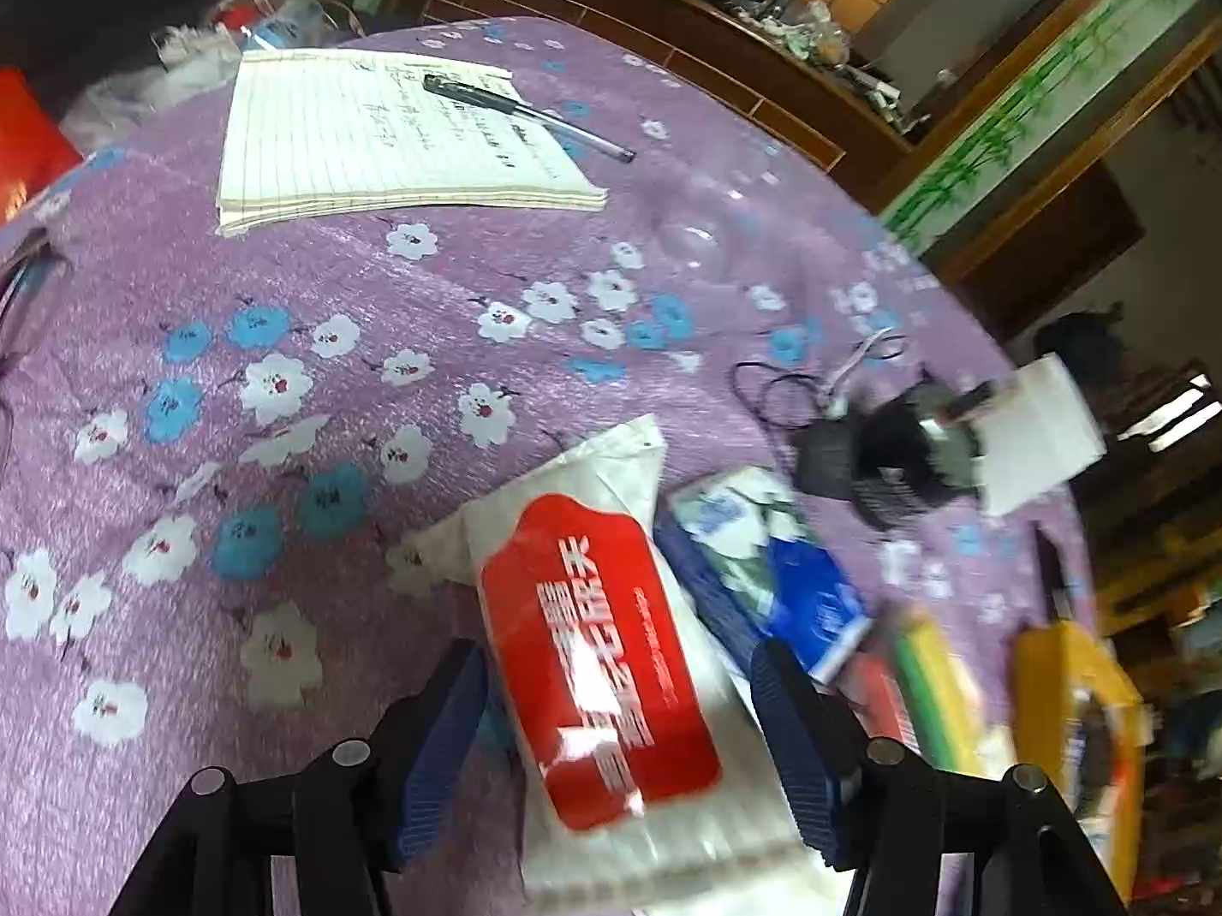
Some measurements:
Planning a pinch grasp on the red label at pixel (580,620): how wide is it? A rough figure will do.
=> Approximately 4cm
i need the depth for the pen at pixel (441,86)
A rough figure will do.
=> Approximately 23cm
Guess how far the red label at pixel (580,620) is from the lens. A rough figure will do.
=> Approximately 11cm
